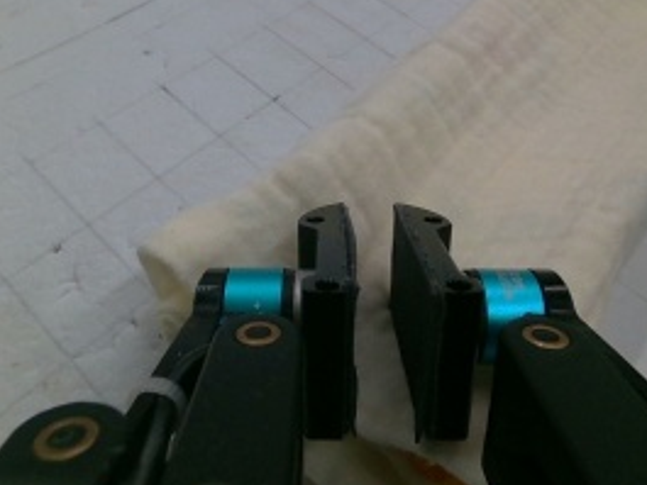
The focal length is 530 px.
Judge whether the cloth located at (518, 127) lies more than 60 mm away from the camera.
Yes.
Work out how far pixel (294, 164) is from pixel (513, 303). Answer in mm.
Around 55 mm, point to point.
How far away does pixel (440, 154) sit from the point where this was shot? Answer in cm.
About 12.7 cm from the camera.
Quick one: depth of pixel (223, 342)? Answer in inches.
Approximately 2.7 in.
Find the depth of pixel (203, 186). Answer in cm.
Pixel (203, 186) sits about 12.8 cm away.
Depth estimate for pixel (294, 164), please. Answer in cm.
Its depth is about 11.4 cm.
